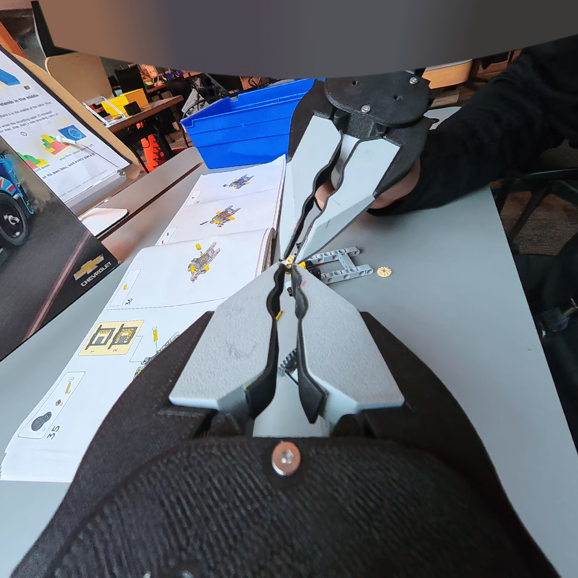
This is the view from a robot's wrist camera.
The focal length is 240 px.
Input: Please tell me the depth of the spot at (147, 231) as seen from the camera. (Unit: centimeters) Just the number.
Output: 42.1
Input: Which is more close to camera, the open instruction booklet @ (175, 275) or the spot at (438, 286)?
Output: spot at (438, 286)
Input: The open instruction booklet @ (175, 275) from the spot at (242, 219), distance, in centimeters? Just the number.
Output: 12.9
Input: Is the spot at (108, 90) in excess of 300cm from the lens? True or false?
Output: False
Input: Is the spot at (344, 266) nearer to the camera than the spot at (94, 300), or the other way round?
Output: spot at (344, 266)
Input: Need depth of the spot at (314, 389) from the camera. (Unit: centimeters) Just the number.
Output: 6.9
